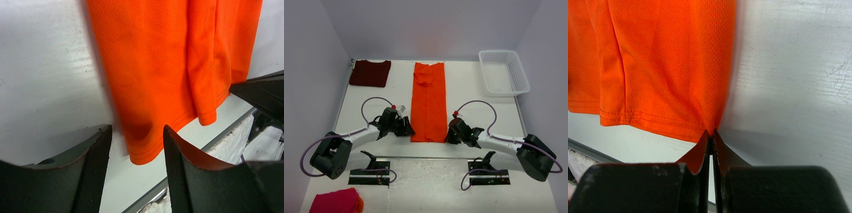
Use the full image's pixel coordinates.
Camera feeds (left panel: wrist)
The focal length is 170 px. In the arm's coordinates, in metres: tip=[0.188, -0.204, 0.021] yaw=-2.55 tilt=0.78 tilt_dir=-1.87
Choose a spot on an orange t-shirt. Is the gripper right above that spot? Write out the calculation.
Orange t-shirt: at (177, 53)
Where the gripper would land: (130, 133)
Offset right in the image ≈ 0.058 m
Offset up in the image ≈ 0.065 m
Image right, in the arm's axes = (cos(yaw), sin(yaw)) = (cos(-2.55), sin(-2.55)) = (-0.830, -0.558)
Image up, in the arm's axes = (-sin(yaw), cos(yaw)) = (0.558, -0.830)
Move = offset right × image right + offset up × image up = 0.058 × (-0.830, -0.558) + 0.065 × (0.558, -0.830) = (-0.012, -0.086) m
Goal = tip + move = (0.188, -0.204) + (-0.012, -0.086) = (0.176, -0.290) m
Length of the move = √((-0.012)² + (-0.086)²) = 0.087 m
Lined up (within 0.02 m)? 0.087 ≥ 0.02, so no
